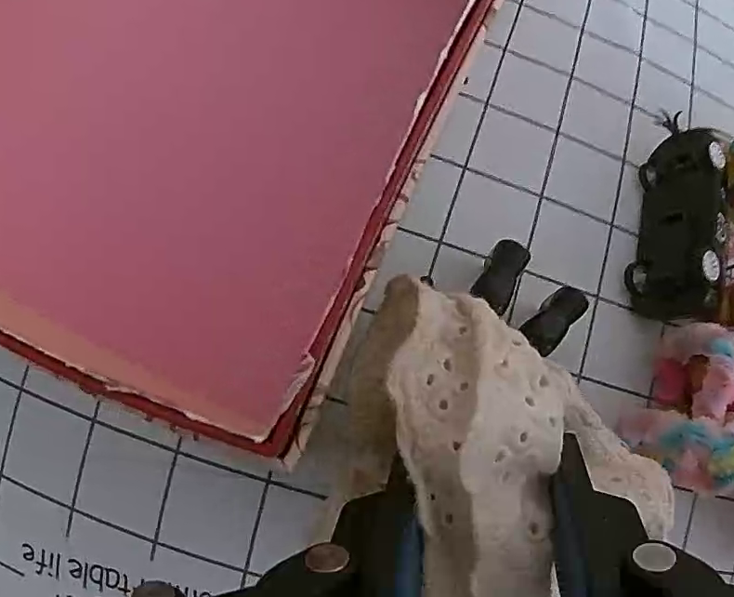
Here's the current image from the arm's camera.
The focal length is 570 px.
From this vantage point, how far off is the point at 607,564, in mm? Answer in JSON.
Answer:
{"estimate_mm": 72}
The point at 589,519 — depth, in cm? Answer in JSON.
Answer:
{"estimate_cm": 8.2}
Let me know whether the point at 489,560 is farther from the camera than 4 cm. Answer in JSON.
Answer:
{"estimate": true}
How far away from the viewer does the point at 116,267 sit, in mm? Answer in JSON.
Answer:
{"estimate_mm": 172}
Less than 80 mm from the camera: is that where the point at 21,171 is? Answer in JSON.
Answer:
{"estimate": false}
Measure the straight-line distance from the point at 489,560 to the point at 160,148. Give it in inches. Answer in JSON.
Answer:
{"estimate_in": 6.4}
